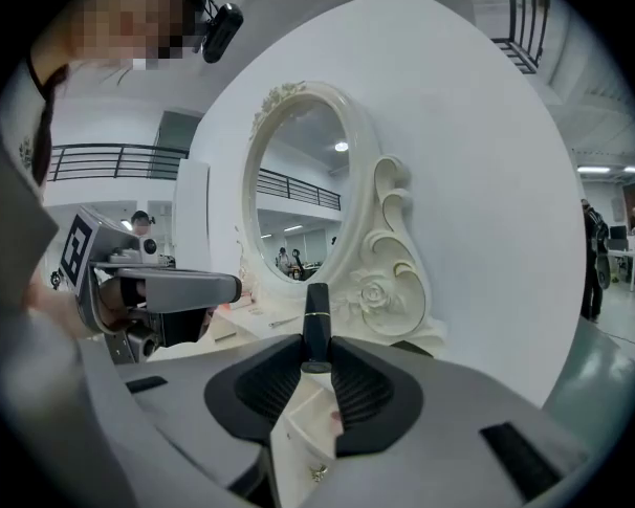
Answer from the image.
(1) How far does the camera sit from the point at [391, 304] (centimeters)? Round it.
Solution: 23cm
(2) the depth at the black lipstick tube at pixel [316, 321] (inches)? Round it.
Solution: 4in
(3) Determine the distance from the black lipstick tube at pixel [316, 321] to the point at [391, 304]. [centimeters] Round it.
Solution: 17cm
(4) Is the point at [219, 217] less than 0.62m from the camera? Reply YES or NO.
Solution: NO
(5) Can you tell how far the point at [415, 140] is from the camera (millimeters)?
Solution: 217mm
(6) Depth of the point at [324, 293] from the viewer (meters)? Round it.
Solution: 0.13m
